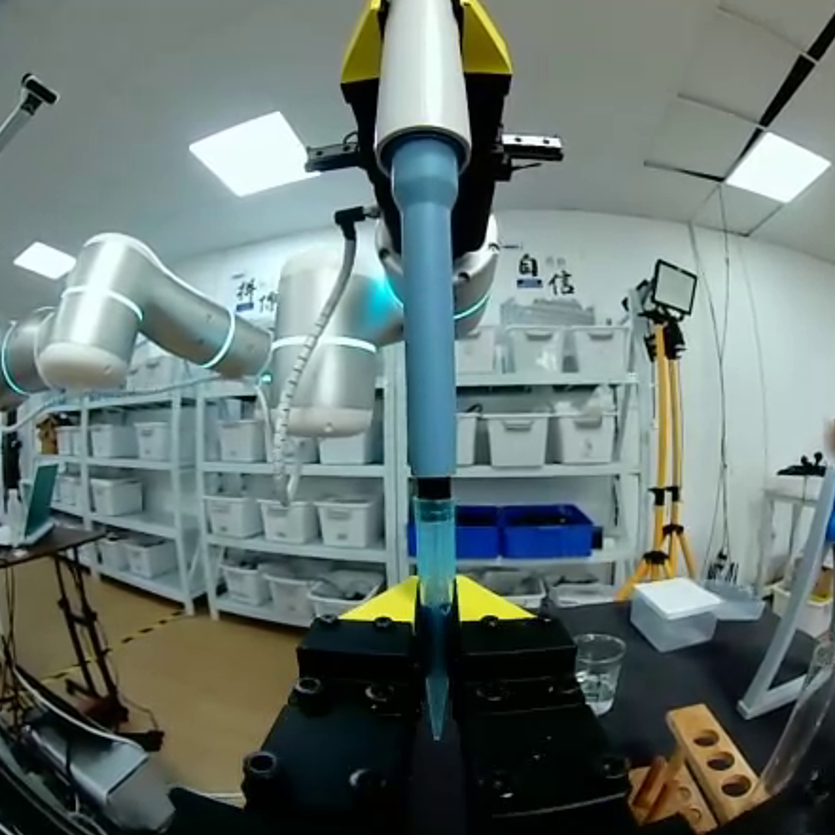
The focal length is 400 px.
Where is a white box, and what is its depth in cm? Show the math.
Location: (517, 436)
Endpoints: (489, 440), (546, 440)
Apparent span = 546 - 489 = 57 px
Physical span ≈ 25.0 cm
Depth = focal length × physical span / apparent span = 400 × 25.0 / 57 = 175.4 cm
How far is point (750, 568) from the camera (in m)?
2.090
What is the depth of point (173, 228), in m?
2.202
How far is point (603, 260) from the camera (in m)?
2.282
